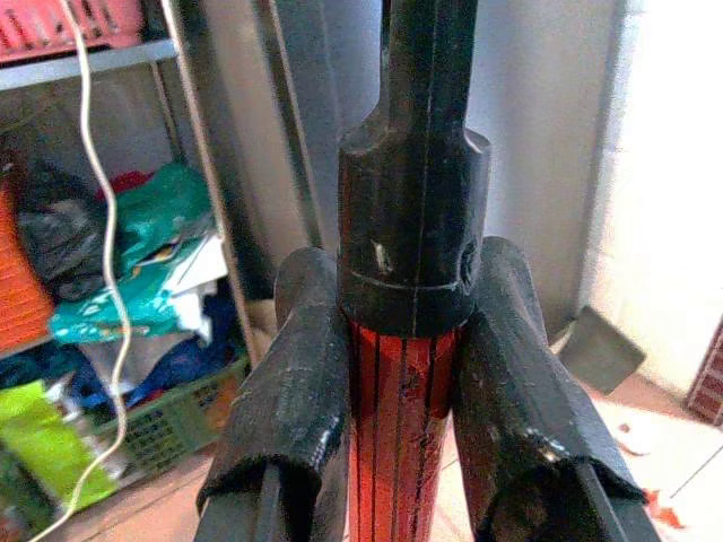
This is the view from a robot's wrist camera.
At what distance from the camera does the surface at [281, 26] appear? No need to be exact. 46 centimeters
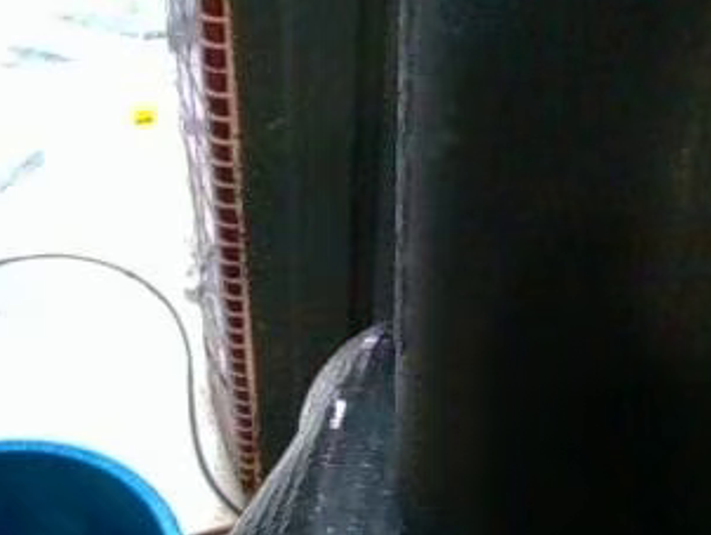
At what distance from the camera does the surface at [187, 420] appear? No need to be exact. 105 centimeters
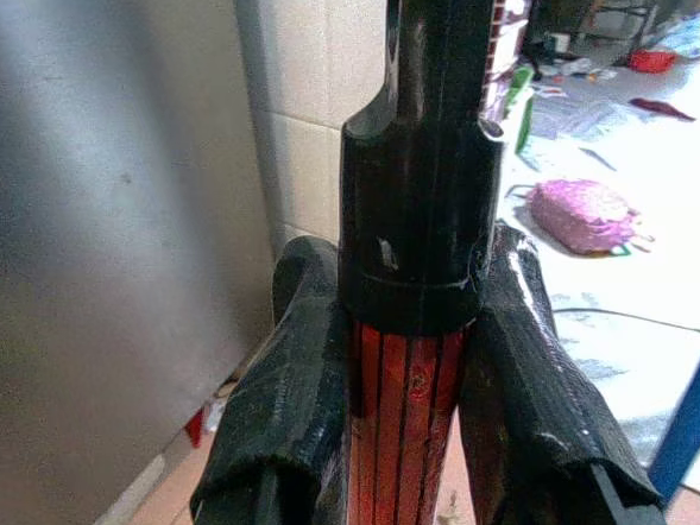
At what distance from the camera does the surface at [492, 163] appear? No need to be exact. 6 centimeters
